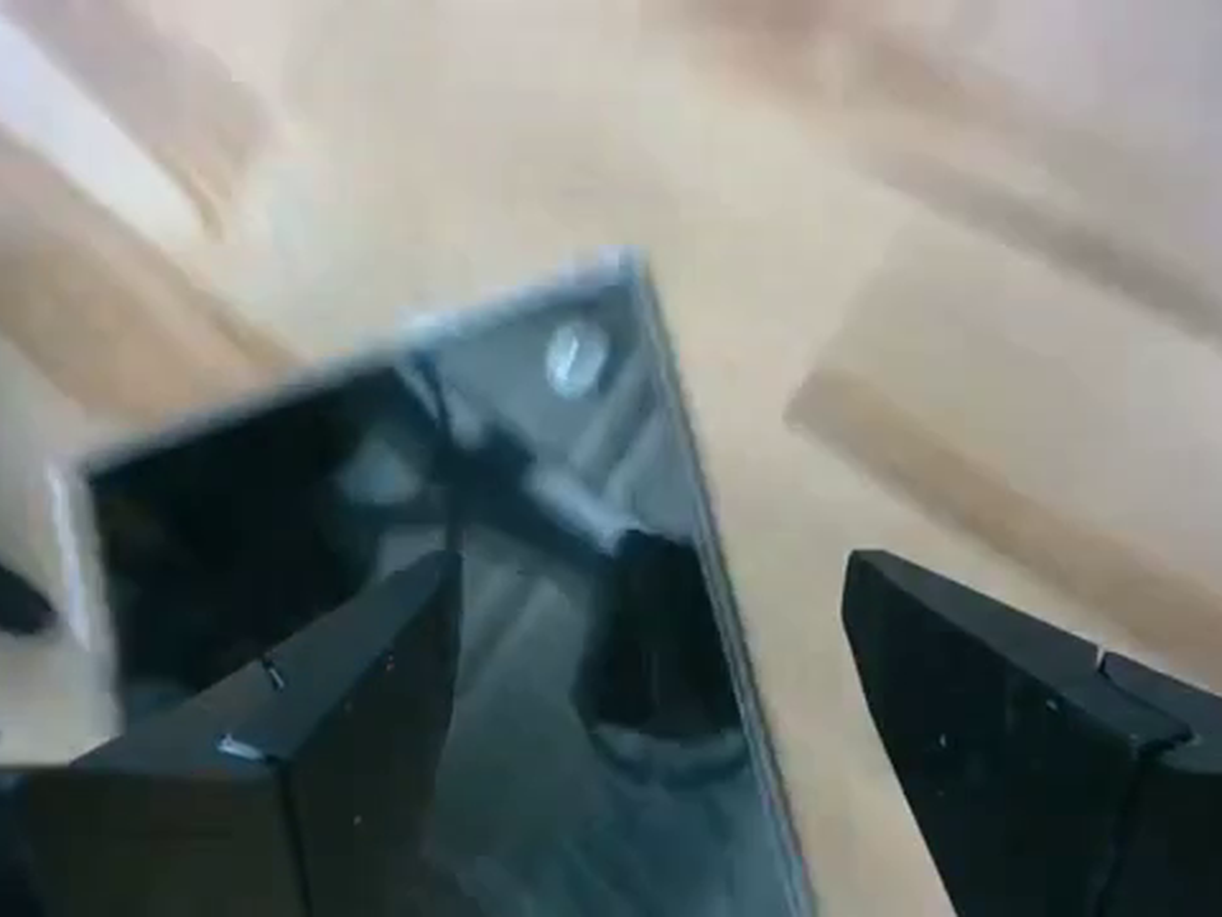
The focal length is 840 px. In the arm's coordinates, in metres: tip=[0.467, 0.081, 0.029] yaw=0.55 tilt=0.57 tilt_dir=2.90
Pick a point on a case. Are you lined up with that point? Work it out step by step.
Case: pixel (548, 612)
Where the gripper would land: (761, 571)
Offset right in the picture ~ -0.041 m
Offset up in the picture ~ -0.010 m
Picture right, in the arm's axes = (cos(yaw), sin(yaw)) = (cos(0.55), sin(0.55)) = (0.853, 0.523)
Picture up, in the arm's axes = (-sin(yaw), cos(yaw)) = (-0.523, 0.853)
Move = offset right * picture right + offset up * picture up = -0.041 * (0.853, 0.523) + (-0.010) * (-0.523, 0.853) = (-0.030, -0.030) m
Goal = tip + move = (0.467, 0.081) + (-0.030, -0.030) = (0.437, 0.051) m
Distance to move = sqrt((-0.030)**2 + (-0.030)**2) = 0.042 m
Lined up (within 0.02 m)? 0.042 >= 0.02, so no
